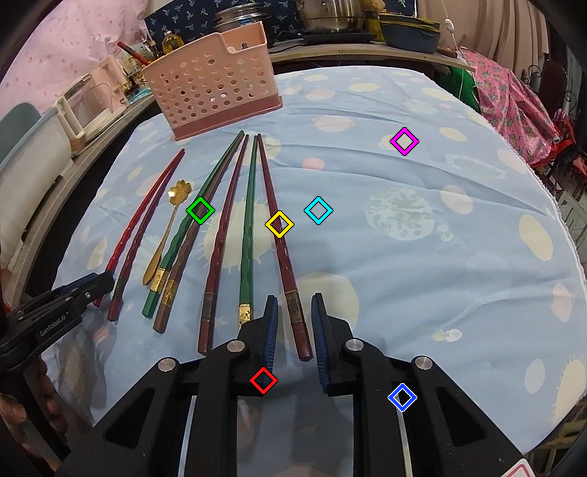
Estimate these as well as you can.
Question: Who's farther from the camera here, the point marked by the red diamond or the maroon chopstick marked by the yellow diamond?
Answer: The maroon chopstick marked by the yellow diamond.

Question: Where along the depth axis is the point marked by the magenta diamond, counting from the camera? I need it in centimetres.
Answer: 19.6 centimeters.

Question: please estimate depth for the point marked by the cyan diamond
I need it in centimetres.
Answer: 16.5 centimeters.

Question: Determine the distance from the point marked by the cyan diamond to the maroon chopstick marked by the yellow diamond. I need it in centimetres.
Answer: 3.0 centimeters.

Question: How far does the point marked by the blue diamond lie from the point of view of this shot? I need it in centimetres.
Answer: 6.3 centimeters.

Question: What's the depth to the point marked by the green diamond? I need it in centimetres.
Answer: 18.8 centimeters.

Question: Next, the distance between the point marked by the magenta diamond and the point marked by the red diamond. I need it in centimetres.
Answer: 23.5 centimeters.

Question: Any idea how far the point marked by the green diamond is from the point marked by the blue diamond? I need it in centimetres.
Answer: 19.6 centimeters.

